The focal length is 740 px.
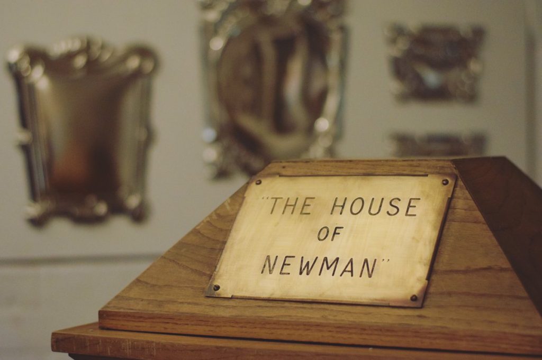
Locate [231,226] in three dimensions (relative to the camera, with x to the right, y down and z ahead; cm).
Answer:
(-8, 9, 148)

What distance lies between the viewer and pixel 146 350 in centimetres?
135

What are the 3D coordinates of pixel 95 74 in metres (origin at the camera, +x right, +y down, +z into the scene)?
(-0.96, -0.58, 4.05)

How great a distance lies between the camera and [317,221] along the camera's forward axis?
1.39m

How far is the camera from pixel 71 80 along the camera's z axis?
4031 millimetres

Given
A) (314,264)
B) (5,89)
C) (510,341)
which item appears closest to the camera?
(510,341)

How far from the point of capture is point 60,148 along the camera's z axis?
160 inches

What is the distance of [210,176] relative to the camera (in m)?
4.13

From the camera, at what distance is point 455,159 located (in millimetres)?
1413

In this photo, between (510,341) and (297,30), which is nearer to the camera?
(510,341)

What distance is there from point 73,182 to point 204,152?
2.44 ft

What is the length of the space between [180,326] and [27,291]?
288cm

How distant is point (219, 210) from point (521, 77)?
317 centimetres

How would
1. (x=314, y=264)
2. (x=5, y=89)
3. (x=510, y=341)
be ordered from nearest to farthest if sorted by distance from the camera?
(x=510, y=341)
(x=314, y=264)
(x=5, y=89)

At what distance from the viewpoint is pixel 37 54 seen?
157 inches

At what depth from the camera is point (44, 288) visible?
13.1 ft

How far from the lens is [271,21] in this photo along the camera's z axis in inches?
164

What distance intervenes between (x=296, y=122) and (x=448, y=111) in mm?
883

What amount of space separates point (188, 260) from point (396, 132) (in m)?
2.88

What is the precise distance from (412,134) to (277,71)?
846mm

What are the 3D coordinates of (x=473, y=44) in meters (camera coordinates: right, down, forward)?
(1.16, -0.78, 4.24)

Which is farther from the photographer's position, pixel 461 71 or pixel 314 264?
pixel 461 71

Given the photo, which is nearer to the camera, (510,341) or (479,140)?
(510,341)
